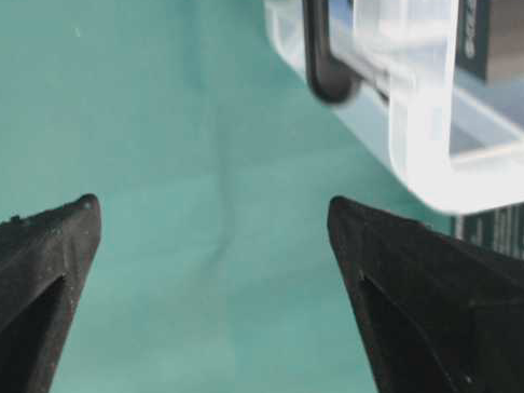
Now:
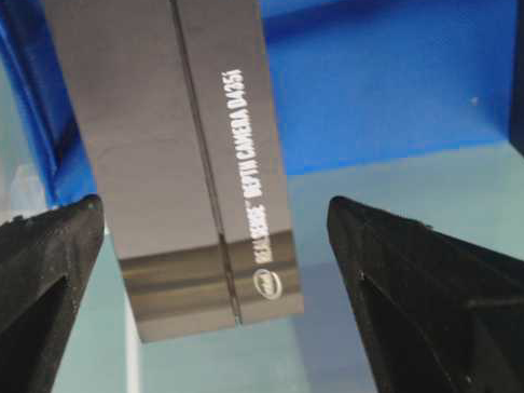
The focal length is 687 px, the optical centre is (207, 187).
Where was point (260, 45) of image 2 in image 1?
out of view
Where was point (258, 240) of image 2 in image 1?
out of view
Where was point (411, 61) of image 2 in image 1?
out of view
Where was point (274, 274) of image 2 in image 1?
out of view
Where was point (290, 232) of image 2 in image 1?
out of view
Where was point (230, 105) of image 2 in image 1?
out of view
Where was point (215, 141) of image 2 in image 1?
out of view
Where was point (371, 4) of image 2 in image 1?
out of view
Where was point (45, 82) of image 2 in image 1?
out of view
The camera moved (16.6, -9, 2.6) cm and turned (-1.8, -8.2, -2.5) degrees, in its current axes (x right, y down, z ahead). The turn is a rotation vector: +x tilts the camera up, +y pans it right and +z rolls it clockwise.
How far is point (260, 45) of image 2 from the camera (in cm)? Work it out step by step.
Match in image 1: out of view, so can't triangulate
Depth ~ 17.6 cm
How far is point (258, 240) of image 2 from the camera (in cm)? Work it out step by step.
Match in image 1: out of view, so can't triangulate
Depth ~ 20.4 cm
